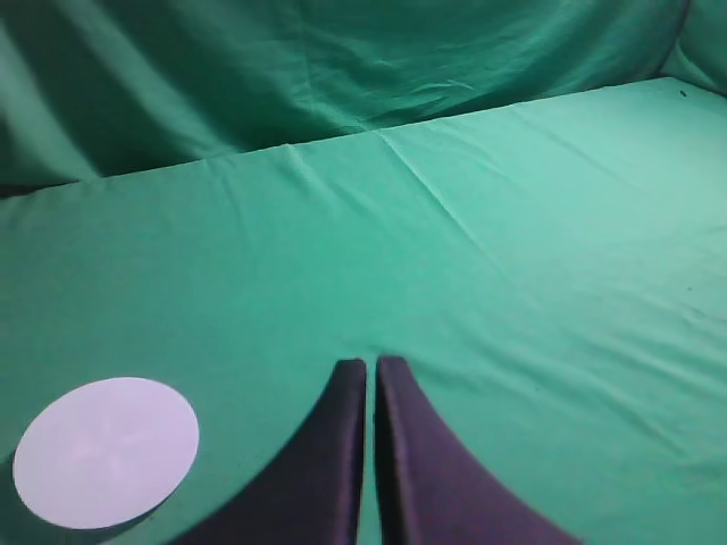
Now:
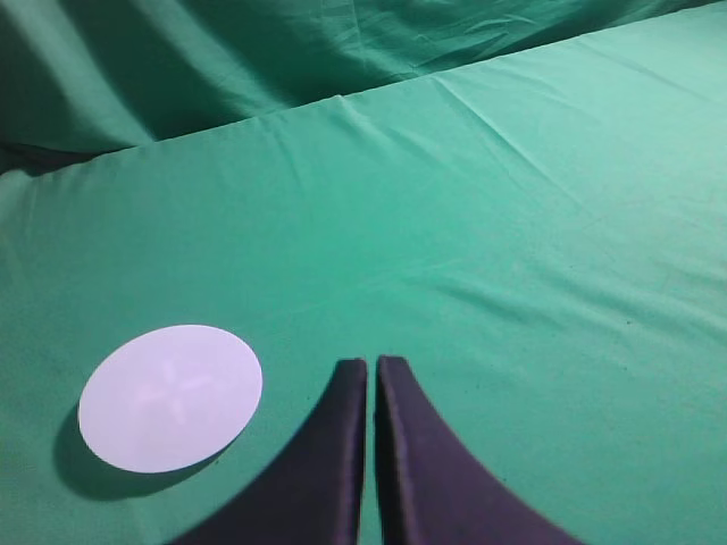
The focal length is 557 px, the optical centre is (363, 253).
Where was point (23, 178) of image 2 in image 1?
out of view
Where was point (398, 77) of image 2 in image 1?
[345, 130]
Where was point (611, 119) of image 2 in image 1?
[535, 190]
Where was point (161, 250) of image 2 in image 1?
[102, 295]
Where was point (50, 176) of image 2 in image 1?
out of view
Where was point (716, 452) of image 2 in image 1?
[604, 516]
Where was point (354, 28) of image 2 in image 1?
[306, 83]
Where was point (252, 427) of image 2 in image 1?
[186, 485]
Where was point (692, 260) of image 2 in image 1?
[595, 332]
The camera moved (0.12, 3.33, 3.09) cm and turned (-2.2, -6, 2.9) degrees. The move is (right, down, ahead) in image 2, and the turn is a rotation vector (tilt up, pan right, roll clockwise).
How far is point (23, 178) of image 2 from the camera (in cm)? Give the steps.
In image 1: out of view, so can't triangulate
Estimated depth ~ 66.8 cm
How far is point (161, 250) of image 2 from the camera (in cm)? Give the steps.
In image 1: (102, 295)
Lens distortion: small
Without the rotation = (102, 295) rotated by (2.2, 6, -2.9) degrees = (172, 283)
Disparity in y = 283 - 250 = 33 px
Pixels from centre = 283 - 253 = 30 px
Depth = (focal length * move down - pixels from centre * move ahead) / disparity = (557 * 3.33 - 30 * 3.09) / 33 = (1854.81 - 92.7) / 33 = 1762.11 / 33 = 53.4 cm
